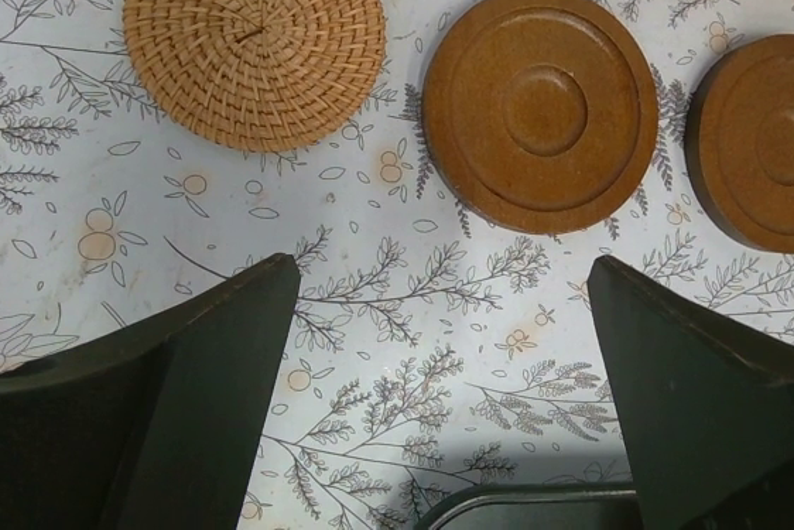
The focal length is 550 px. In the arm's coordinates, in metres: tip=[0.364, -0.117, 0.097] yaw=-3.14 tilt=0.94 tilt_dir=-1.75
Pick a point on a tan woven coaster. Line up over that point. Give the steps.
Tan woven coaster: pixel (256, 38)
Spot straight below the gripper: (394, 249)
Offset right in the image: about -0.057 m
Offset up in the image: about 0.084 m
Image right, in the arm's axes = (cos(yaw), sin(yaw)) = (cos(-3.14), sin(-3.14)) = (-1.000, -0.002)
Image up, in the arm's axes = (-sin(yaw), cos(yaw)) = (0.002, -1.000)
Move = offset right * image right + offset up * image up = -0.057 * (-1.000, -0.002) + 0.084 * (0.002, -1.000) = (0.057, -0.084) m
Goal = tip + move = (0.364, -0.117) + (0.057, -0.084) = (0.421, -0.201) m
Length of the move = sqrt(0.057^2 + (-0.084)^2) = 0.102 m
Lined up already (within 0.02 m)? 0.102 >= 0.02, so no
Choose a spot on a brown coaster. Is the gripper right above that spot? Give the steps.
Brown coaster: pixel (541, 92)
Spot straight below the gripper: (394, 249)
Offset right in the image: about 0.064 m
Offset up in the image: about 0.070 m
Image right, in the arm's axes = (cos(yaw), sin(yaw)) = (cos(-3.14), sin(-3.14)) = (-1.000, -0.002)
Image up, in the arm's axes = (-sin(yaw), cos(yaw)) = (0.002, -1.000)
Move = offset right * image right + offset up * image up = 0.064 * (-1.000, -0.002) + 0.070 * (0.002, -1.000) = (-0.064, -0.070) m
Goal = tip + move = (0.364, -0.117) + (-0.064, -0.070) = (0.300, -0.187) m
Length of the move = sqrt((-0.064)^2 + (-0.070)^2) = 0.095 m
Lined up (within 0.02 m)? 0.095 >= 0.02, so no
